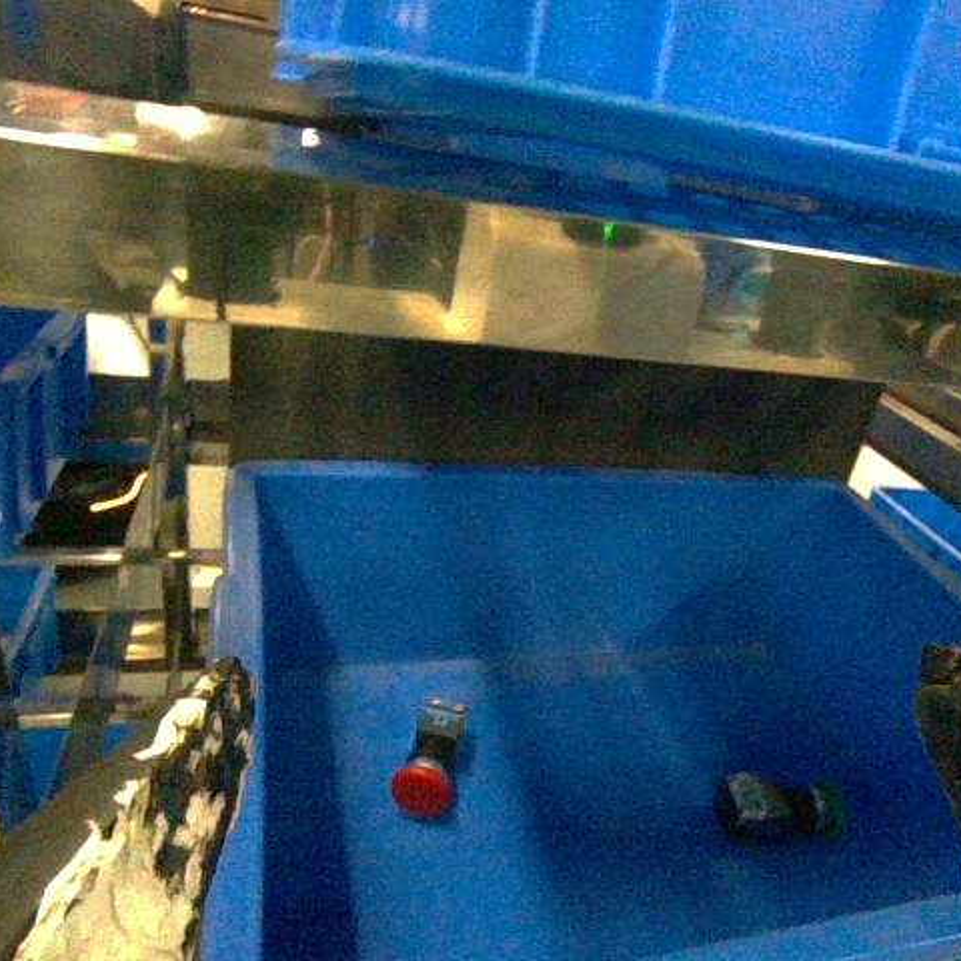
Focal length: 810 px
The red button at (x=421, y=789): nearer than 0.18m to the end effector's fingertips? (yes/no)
no
